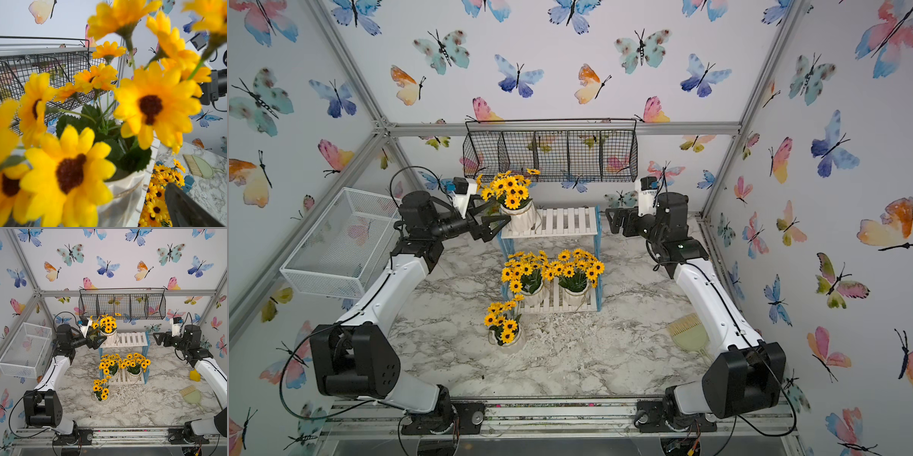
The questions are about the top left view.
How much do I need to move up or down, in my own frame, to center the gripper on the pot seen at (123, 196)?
Down by 0.9 centimetres
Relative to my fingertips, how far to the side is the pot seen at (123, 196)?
Right by 1.8 centimetres
